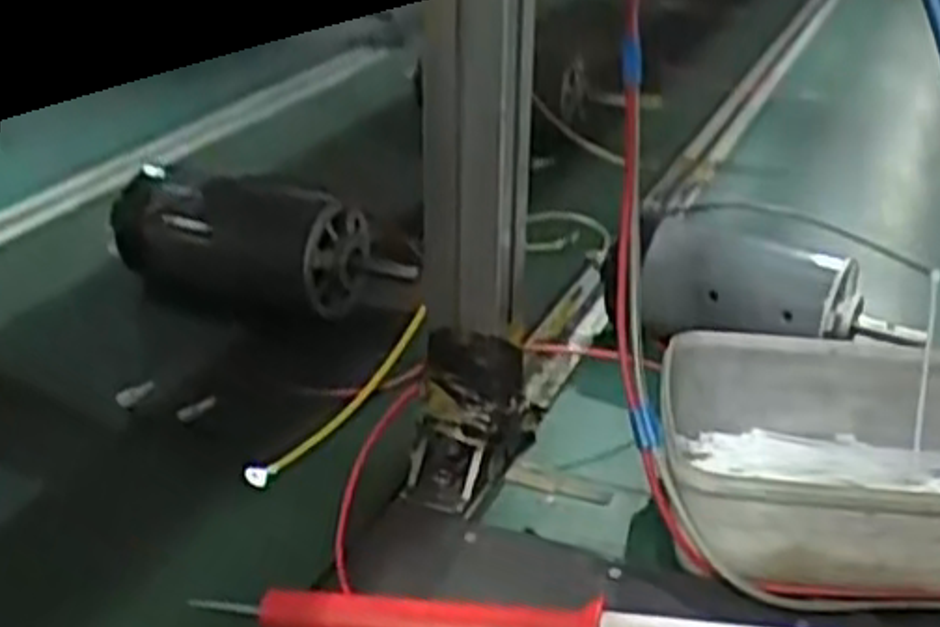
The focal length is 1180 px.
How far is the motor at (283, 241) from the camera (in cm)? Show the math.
Opposite edges: (109, 221), (418, 267)
Actual span ≈ 21.0 cm
Span in the image = √((418 - 109)² + (267 - 221)²) = 312 px
Distance from the camera = focal length × actual span / span in the image = 1180 × 21.0 / 312 = 79.4 cm
